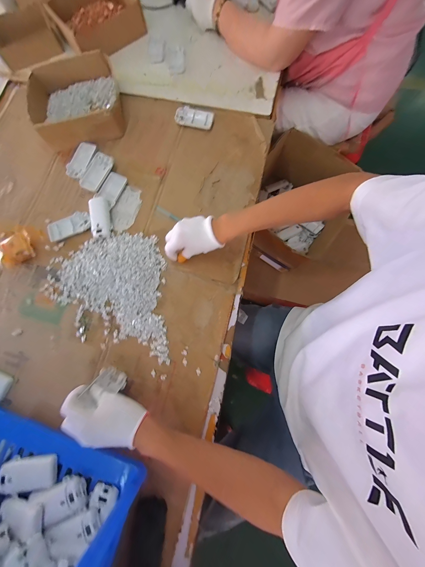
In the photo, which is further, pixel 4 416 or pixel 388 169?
pixel 388 169

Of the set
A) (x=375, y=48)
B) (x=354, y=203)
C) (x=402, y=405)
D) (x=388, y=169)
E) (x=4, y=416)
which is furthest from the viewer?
(x=388, y=169)

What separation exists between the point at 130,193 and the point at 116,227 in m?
0.092

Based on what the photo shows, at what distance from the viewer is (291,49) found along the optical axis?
1.704ft

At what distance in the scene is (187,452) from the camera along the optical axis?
13.22 inches

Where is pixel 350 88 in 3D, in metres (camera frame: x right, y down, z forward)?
(0.366, -0.519, 0.576)

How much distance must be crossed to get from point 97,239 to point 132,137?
0.958 ft

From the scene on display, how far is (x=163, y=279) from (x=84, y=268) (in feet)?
0.557

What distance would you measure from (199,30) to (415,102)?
1394mm

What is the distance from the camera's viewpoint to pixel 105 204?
0.498 m

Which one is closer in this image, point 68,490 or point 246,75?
point 68,490

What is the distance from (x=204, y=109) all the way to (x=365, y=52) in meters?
0.398

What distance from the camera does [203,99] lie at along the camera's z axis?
22.14 inches

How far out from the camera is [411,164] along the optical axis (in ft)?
4.040

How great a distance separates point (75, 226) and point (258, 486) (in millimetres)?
605

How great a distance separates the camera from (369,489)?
236 millimetres

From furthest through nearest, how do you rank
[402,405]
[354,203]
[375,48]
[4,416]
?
[375,48], [4,416], [354,203], [402,405]

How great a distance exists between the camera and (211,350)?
0.438 m

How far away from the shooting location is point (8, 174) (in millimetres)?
541

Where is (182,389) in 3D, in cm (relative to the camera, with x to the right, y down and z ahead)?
(-5.8, 20.7, 42.5)

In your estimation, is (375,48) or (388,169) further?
(388,169)

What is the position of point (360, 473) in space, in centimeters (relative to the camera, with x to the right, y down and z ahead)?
(16.9, 21.7, 24.7)

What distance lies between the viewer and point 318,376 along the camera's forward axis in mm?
371
